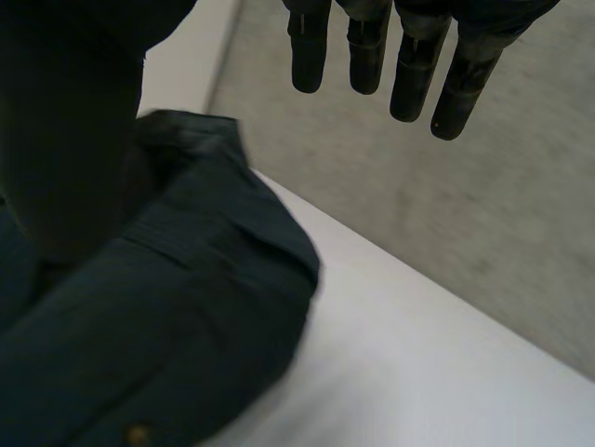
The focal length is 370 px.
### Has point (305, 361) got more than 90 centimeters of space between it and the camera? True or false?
False.

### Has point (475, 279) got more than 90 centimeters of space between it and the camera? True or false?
False.

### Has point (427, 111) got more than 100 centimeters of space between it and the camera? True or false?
False.

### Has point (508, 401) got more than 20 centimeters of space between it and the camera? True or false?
True.

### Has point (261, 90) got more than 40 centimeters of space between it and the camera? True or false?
True.

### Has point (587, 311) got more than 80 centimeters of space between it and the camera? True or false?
False.

